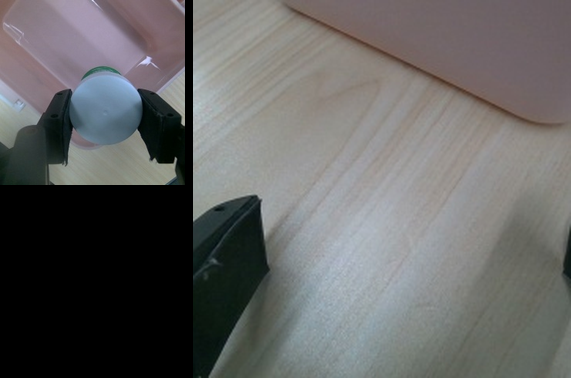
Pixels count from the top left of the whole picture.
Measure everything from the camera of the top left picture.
Query: How far should the jaws open to grab the capped bottle at [106, 109] in mm? Tell me briefly.
Result: Close to 39 millimeters.
Query: Find the depth of the capped bottle at [106, 109]. Give it in mm. Tell me briefly.
Result: Depth: 89 millimeters.
